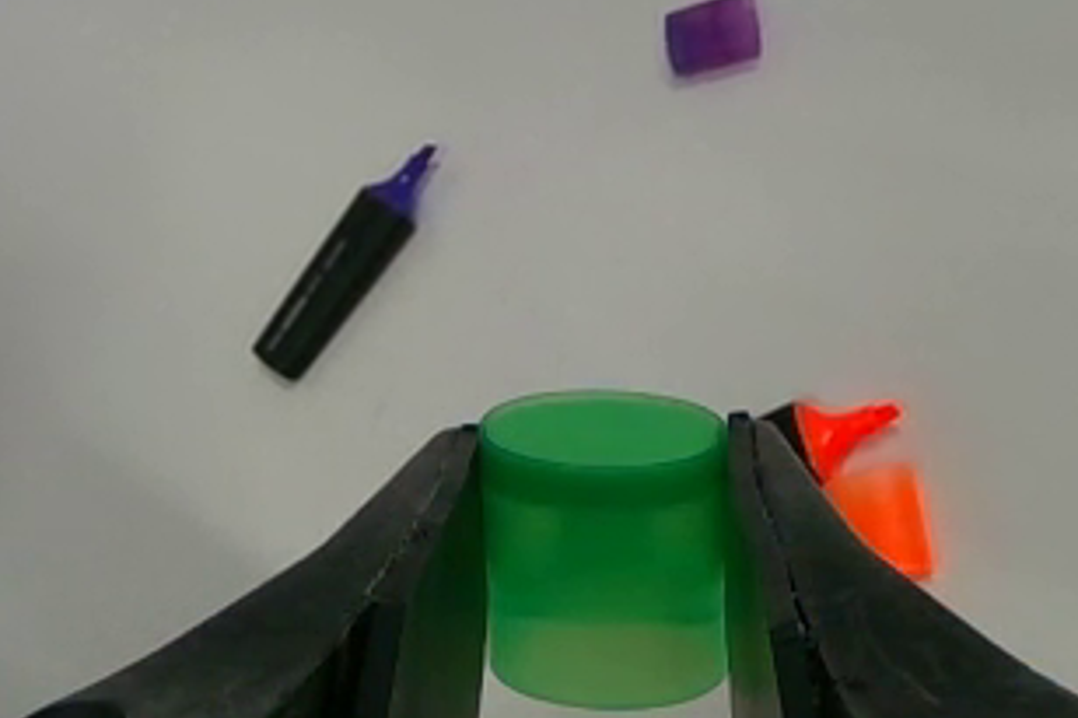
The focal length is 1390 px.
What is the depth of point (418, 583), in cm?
9.8
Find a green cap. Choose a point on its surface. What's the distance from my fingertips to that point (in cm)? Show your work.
Where the fingertips would meet: pixel (608, 455), depth ≈ 14.9 cm
Green cap: pixel (600, 485), depth ≈ 13.1 cm
Forward = object depth − fingertip depth = 13.1 − 14.9 = -1.8 cm
Right of the fingertips ≈ 0.0 cm
Down from the fingertips ≈ 0.1 cm
Total distance = √(forward² + right² + down²) = √((-1.8)² + 0.0² + 0.1²) = 1.8 cm
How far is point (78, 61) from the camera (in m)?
0.635
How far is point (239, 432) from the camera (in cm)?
50.4
